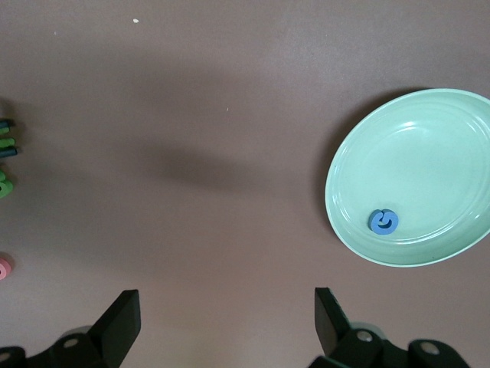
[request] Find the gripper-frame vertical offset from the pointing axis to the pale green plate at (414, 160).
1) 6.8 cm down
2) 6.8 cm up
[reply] 2) 6.8 cm up
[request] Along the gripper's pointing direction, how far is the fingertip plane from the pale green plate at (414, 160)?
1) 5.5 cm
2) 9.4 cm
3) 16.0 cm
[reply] 3) 16.0 cm
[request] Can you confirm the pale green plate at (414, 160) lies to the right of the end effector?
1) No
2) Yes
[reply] 2) Yes
